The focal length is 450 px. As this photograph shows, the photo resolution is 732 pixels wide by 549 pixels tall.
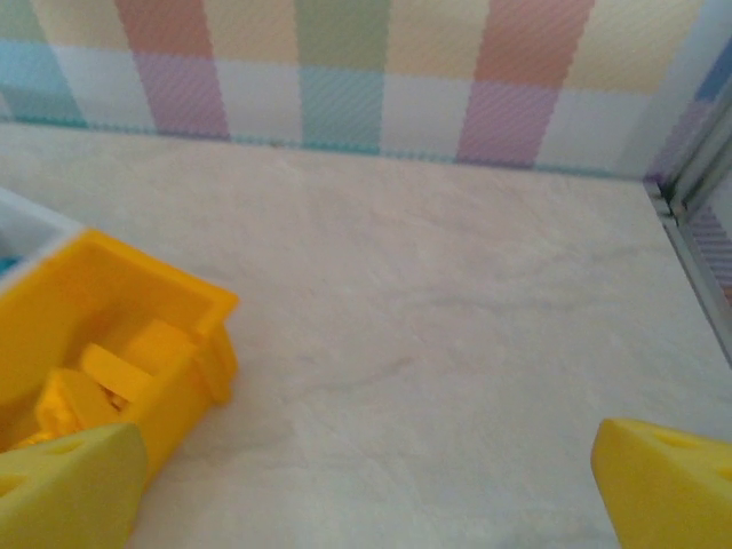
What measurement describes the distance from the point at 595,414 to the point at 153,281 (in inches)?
11.88

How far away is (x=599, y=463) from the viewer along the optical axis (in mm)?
91

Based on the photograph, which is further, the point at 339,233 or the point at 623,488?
the point at 339,233

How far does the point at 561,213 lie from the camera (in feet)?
1.440

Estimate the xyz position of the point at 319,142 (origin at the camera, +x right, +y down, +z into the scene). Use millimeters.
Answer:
(-47, -152, 511)

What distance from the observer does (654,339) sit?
1.135 ft

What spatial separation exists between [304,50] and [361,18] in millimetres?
64

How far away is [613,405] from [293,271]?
25.8cm

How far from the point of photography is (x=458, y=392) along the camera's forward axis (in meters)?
0.310

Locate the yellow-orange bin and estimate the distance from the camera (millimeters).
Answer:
(213, 360), 257 millimeters

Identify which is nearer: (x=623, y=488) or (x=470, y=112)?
(x=623, y=488)

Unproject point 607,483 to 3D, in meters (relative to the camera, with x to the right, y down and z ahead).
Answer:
(0.049, 0.041, 0.089)

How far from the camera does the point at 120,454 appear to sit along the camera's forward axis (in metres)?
0.085

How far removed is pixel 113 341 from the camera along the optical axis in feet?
1.027

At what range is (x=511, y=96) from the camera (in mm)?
452

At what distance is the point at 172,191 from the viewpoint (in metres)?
0.436

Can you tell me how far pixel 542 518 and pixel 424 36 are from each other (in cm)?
40.1
